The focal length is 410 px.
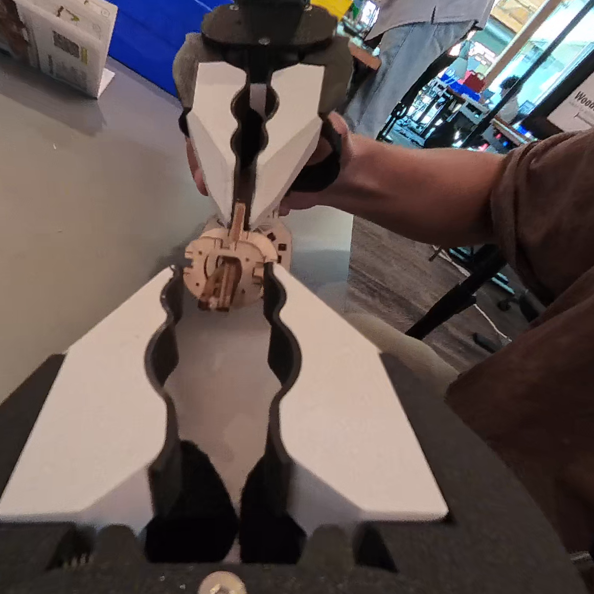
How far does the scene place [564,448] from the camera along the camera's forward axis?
0.297 meters

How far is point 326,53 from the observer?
223 millimetres

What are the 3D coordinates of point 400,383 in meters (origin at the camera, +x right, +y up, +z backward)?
(0.020, -0.018, -0.091)

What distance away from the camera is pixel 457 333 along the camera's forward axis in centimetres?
222.2

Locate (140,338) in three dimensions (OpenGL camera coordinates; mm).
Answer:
(-39, -10, -94)

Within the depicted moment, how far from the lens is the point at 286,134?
0.599ft

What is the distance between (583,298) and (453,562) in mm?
315

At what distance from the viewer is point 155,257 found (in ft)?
0.880

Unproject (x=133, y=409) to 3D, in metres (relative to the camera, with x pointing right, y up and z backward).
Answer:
(-0.033, -0.022, -0.075)

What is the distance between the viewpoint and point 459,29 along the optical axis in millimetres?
1629

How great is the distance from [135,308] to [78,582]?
69 millimetres

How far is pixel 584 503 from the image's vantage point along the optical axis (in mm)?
277

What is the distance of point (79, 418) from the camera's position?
72 mm

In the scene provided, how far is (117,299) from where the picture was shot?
0.729 ft
